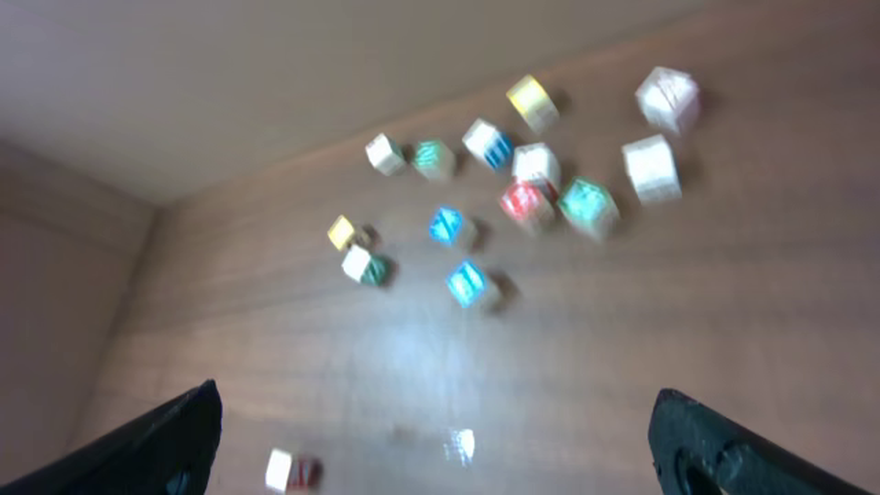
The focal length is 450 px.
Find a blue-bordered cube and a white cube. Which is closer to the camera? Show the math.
Blue-bordered cube: at (487, 143), depth ≈ 43.7 cm
White cube: at (667, 95), depth ≈ 35.5 cm
Compare the depths: 35.5 < 43.7
Closer: white cube
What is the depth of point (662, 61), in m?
0.40
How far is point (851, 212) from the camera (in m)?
0.28
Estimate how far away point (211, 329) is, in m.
0.65
